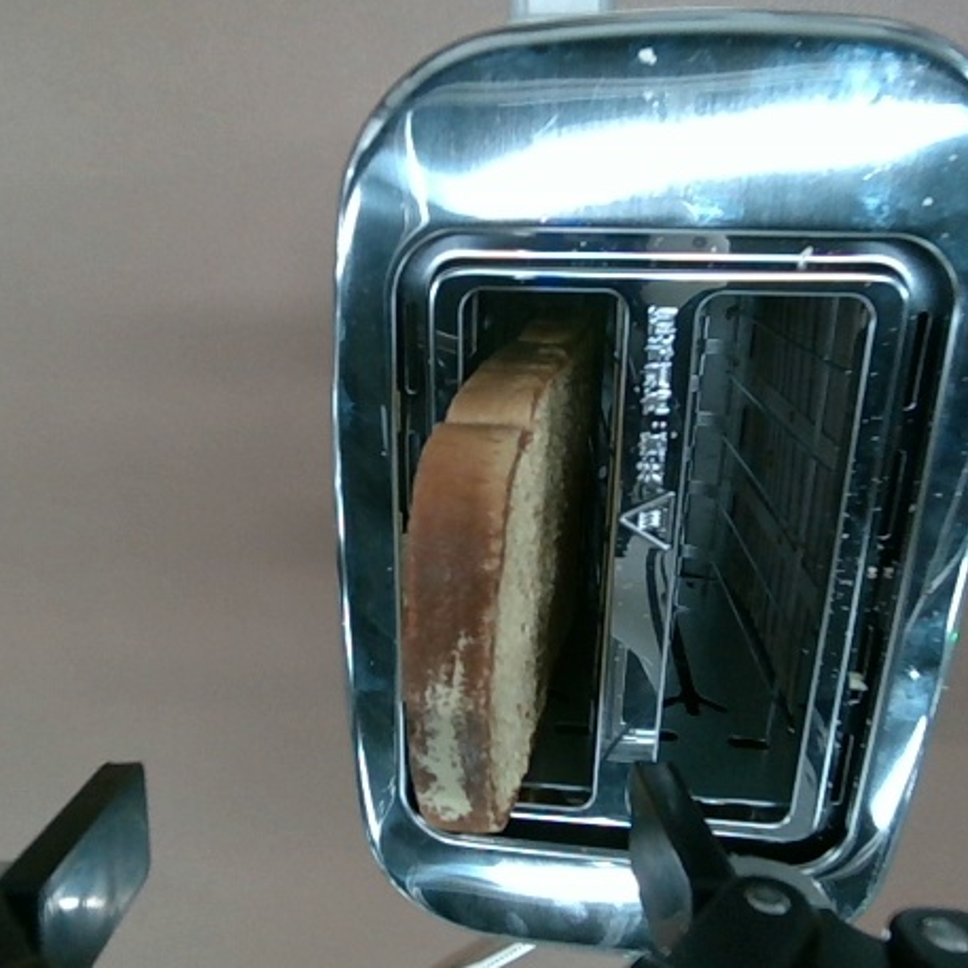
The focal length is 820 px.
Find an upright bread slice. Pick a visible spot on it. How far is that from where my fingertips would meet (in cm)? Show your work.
Where the fingertips would meet: pixel (392, 779), depth ≈ 16.4 cm
Upright bread slice: pixel (490, 611), depth ≈ 15.4 cm
Forward = object depth − fingertip depth = 15.4 − 16.4 = -1.0 cm
Right of the fingertips ≈ 1.9 cm
Down from the fingertips ≈ -3.6 cm
Straight-line distance = √(forward² + right² + down²) = √((-1.0)² + 1.9² + (-3.6)²) = 4.2 cm
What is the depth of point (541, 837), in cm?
22.7
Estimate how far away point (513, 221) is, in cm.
17.5
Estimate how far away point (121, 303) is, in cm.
38.6
